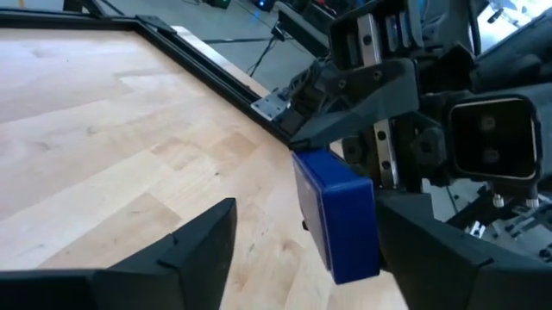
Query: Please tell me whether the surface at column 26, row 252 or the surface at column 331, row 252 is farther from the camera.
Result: Probably the surface at column 26, row 252.
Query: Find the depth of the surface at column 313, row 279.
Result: 330 millimetres or so.
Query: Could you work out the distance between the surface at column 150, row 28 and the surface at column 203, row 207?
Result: About 423 millimetres apart.
